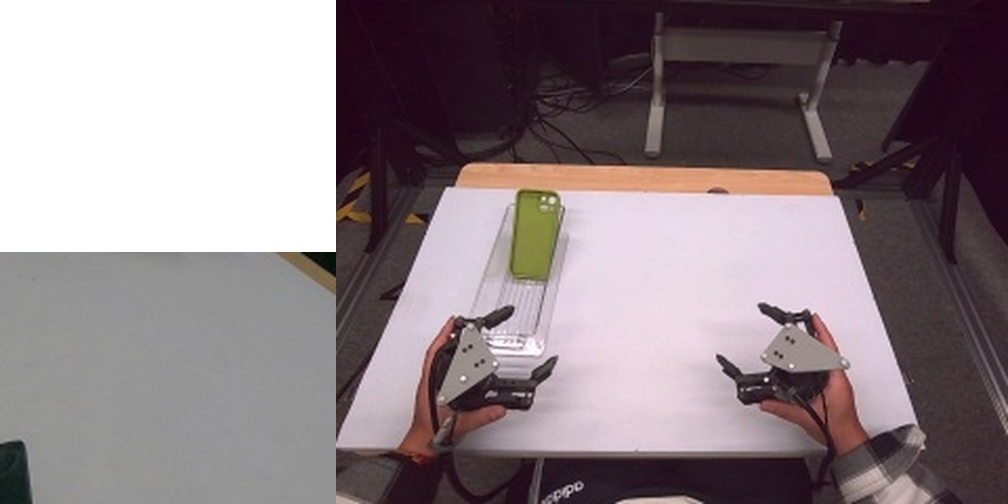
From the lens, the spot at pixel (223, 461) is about 25.1 cm away.
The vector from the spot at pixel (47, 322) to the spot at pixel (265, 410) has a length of 13.7 cm.
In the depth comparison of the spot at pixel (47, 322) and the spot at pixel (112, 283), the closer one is the spot at pixel (47, 322).
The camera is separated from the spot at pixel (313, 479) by 25.9 cm.
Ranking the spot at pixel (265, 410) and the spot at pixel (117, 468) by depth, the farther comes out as the spot at pixel (265, 410).
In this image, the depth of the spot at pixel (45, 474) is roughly 21.4 cm.
